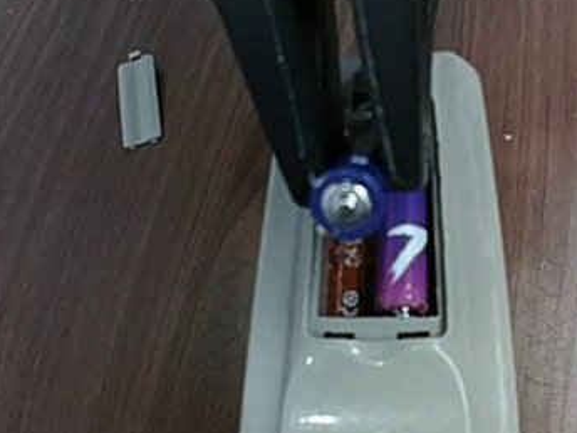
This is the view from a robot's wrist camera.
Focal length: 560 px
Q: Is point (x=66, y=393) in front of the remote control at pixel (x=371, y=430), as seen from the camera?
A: no
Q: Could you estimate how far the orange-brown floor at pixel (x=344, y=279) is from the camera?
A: about 10.0 centimeters
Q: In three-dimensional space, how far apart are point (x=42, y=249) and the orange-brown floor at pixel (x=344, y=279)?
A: about 24.8 centimeters
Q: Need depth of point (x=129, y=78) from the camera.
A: about 32.0 centimeters
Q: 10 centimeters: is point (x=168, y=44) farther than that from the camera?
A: yes
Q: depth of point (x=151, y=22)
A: about 34.5 centimeters
